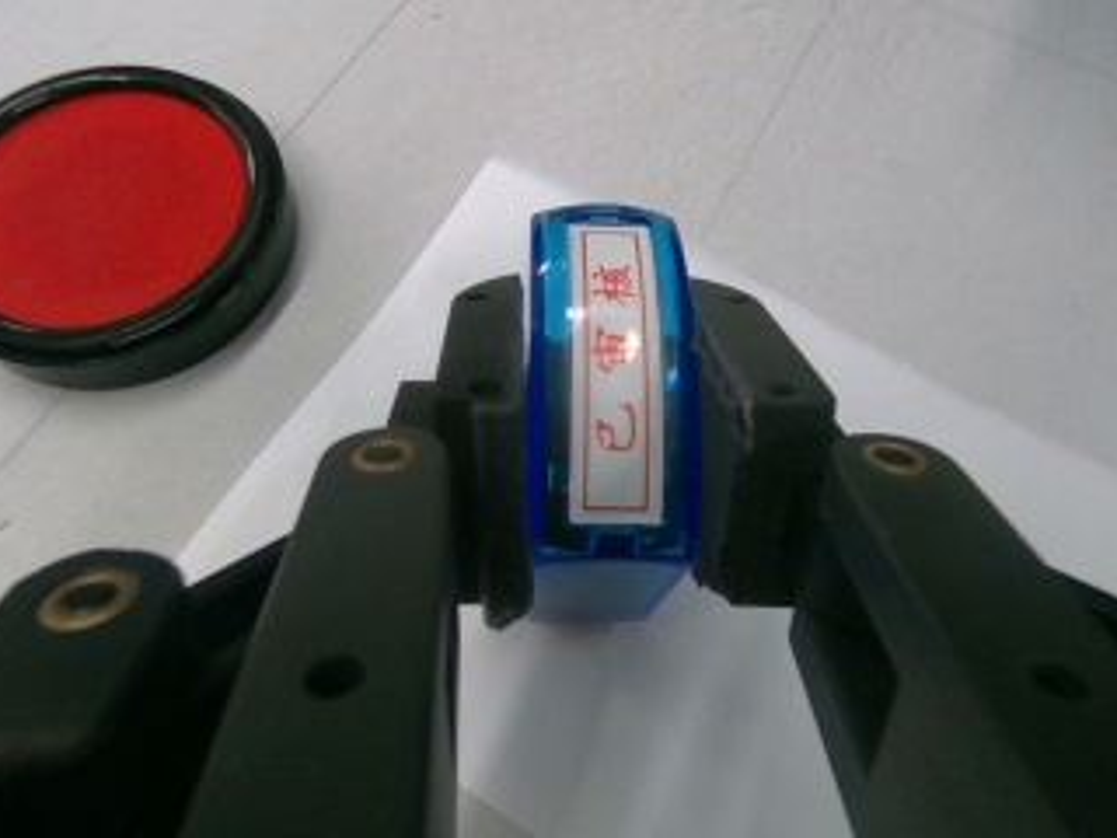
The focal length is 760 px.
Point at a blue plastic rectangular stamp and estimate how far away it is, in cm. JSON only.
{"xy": [612, 364], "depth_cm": 8.1}
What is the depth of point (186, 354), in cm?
14.1
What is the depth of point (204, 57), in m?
0.174
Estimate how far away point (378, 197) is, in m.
0.160
